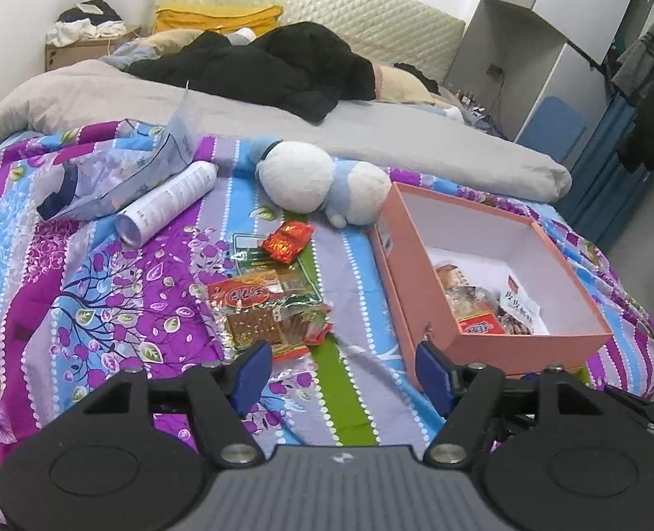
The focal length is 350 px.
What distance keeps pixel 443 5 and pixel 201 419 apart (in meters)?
2.417

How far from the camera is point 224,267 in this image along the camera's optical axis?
1.601 ft

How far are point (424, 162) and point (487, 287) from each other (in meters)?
0.358

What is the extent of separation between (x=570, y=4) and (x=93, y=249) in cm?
236.5

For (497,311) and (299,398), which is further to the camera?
(497,311)

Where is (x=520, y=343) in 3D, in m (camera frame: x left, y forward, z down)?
(-0.231, 0.372, 0.093)

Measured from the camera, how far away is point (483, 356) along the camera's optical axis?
380 mm

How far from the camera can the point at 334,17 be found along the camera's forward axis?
1.614 m

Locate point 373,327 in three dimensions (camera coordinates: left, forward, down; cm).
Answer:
(-6.4, 48.0, 8.5)

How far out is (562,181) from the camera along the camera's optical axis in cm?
112.9

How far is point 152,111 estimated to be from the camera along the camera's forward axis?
2.083 ft

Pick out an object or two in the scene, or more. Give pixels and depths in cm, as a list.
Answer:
- pink cardboard box (526,343): 37.4 cm

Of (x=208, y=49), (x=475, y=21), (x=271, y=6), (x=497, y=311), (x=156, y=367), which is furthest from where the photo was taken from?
(x=475, y=21)

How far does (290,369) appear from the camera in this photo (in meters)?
0.389

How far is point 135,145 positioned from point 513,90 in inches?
88.80

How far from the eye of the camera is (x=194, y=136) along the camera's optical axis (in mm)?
539

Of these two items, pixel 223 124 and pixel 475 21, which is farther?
pixel 475 21

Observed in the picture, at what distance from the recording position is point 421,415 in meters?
0.389
